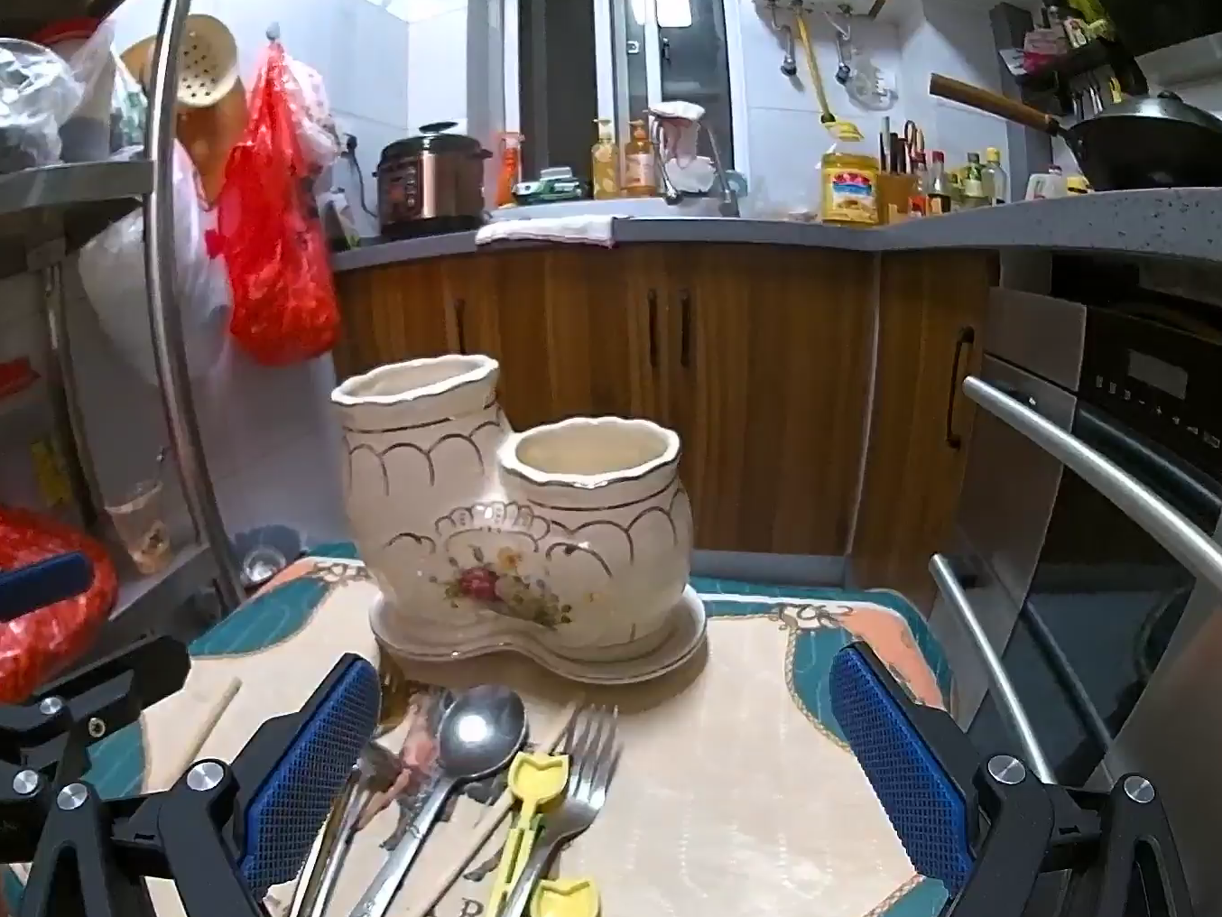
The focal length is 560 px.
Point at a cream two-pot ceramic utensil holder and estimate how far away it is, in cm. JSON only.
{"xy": [547, 541], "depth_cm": 22.9}
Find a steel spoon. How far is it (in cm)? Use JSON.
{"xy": [481, 732], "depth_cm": 22.8}
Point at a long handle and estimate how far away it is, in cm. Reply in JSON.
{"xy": [973, 97], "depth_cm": 42.9}
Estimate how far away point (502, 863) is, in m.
0.17
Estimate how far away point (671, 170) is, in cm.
122.4
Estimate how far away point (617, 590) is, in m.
0.23
